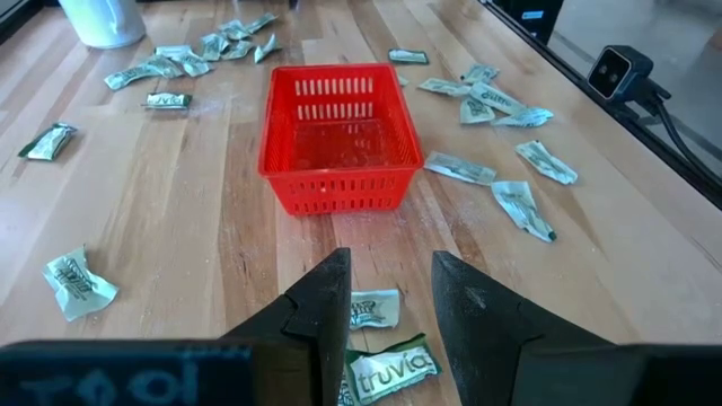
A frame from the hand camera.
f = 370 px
Prompt: If the gripper's lateral error is its position minus the green sachet @ column 49, row 142's, with rightward positive in the camera view, is that error negative or positive?
Response: positive

Prompt: Which direction, left or right, do you sweep the green sachet @ column 49, row 142 to get it farther from the gripper, as the camera sees it?
Response: left

